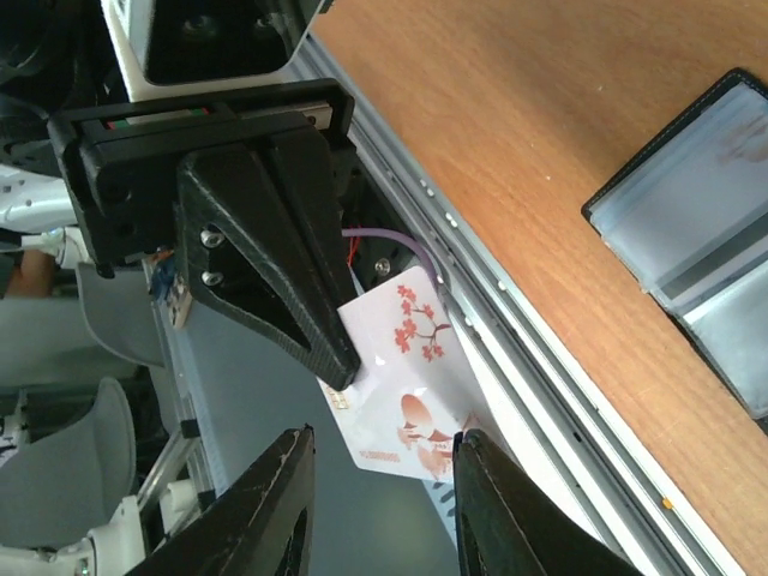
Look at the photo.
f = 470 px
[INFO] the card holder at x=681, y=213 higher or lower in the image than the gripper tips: higher
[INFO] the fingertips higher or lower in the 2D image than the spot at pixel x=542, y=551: higher
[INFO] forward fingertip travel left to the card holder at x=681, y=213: 6 in
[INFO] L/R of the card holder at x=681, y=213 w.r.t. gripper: right
